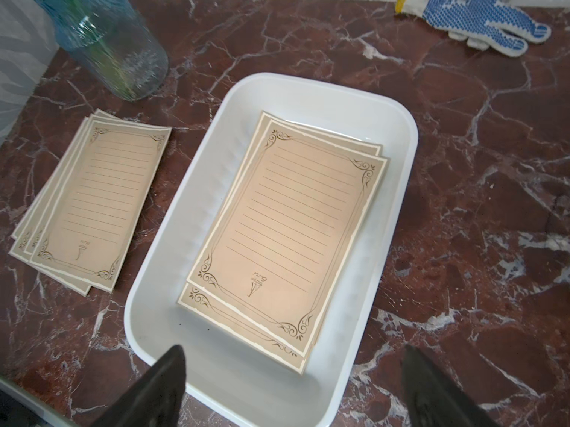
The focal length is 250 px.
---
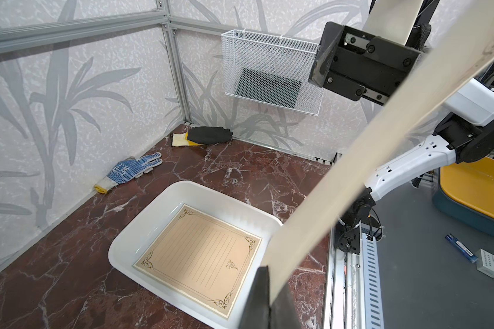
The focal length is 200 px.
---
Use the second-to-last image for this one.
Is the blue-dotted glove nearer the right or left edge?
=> right
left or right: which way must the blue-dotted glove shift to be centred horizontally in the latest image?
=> right
